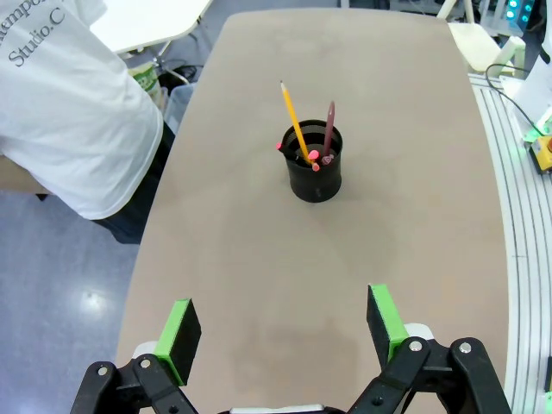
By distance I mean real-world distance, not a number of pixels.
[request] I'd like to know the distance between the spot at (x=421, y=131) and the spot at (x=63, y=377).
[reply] 81.2 inches
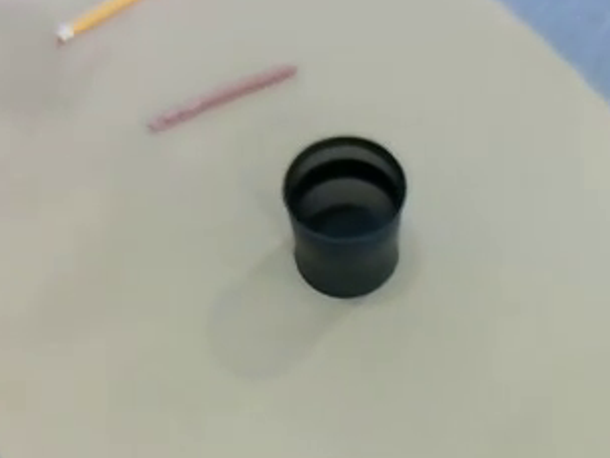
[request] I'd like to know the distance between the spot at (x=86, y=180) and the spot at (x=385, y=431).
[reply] 13.2 inches
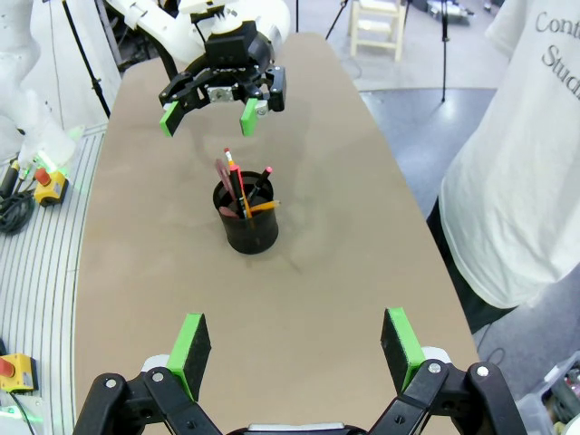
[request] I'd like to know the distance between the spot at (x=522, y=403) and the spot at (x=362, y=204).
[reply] 46.8 inches
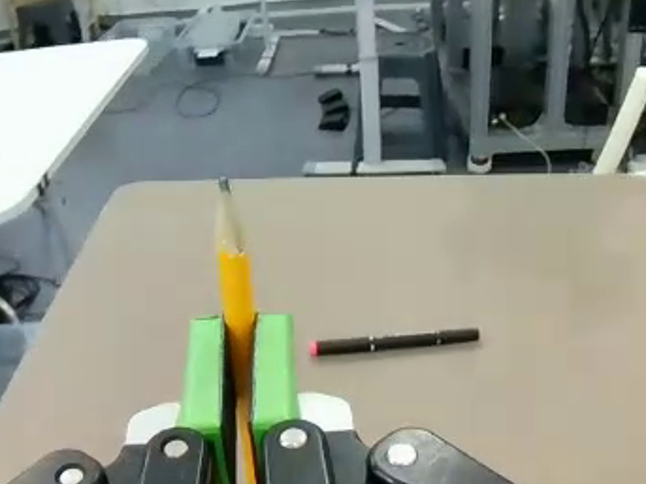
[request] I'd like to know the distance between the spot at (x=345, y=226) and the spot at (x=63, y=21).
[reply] 136.4 inches
